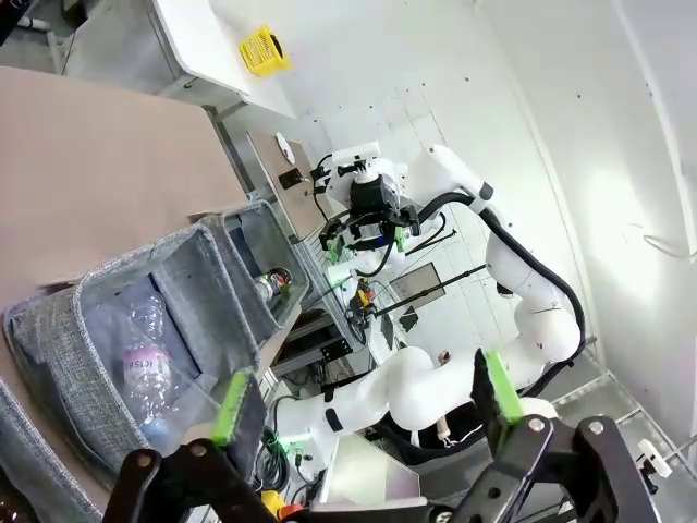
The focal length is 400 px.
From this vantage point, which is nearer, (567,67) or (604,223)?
(567,67)

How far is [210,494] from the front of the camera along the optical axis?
8.6cm

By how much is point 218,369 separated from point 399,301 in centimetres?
217.6

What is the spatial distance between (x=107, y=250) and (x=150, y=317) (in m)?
0.119

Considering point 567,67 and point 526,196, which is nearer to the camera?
point 567,67

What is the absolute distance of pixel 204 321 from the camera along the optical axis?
1.739 ft

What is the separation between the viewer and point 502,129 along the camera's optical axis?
3020 mm

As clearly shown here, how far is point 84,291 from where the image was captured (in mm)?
281

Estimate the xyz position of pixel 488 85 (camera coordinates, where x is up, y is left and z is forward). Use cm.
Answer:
(152.1, -115.7, 292.0)

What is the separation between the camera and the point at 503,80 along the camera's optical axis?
2889 millimetres

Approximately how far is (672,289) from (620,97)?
47.70 inches

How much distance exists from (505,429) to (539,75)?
10.158 feet

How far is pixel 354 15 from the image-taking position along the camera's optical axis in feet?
8.960

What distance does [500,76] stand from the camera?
2.886 meters

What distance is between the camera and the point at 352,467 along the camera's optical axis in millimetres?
988

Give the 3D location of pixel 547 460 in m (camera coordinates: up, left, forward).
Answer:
(-0.054, -0.055, 0.092)

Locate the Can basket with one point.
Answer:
(245, 233)

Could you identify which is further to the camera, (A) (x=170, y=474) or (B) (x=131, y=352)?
(B) (x=131, y=352)
